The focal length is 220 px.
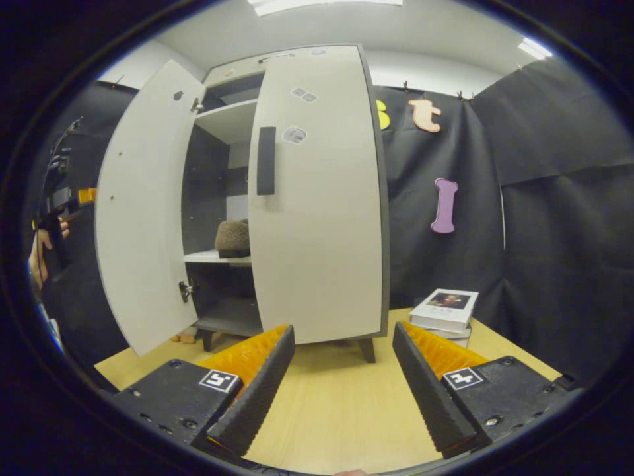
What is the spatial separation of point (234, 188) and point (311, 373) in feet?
2.28

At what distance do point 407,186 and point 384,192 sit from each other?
23.09 inches

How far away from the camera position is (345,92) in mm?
370

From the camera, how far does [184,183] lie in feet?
1.54

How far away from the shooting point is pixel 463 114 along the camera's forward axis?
78.6 cm

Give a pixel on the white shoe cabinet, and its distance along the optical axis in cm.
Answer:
(311, 219), 38.0 cm

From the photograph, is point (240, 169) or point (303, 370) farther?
point (240, 169)

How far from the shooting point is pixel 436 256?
34.32 inches

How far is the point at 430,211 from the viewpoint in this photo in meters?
0.86

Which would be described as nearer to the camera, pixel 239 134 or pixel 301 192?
pixel 301 192

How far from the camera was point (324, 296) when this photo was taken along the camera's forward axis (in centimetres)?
38.7

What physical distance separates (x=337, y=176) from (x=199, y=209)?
1.397ft

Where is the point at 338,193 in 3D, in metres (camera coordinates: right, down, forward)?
(0.039, -0.094, 0.383)

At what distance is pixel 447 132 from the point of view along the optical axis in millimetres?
826

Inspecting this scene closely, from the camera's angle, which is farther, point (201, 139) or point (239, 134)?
point (239, 134)

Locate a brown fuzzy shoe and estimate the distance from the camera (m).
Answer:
(232,238), 0.398 m

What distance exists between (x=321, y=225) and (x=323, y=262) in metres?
0.08

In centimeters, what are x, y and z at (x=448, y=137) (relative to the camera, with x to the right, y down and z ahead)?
(66.4, -60.3, 82.3)

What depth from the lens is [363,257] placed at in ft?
1.30
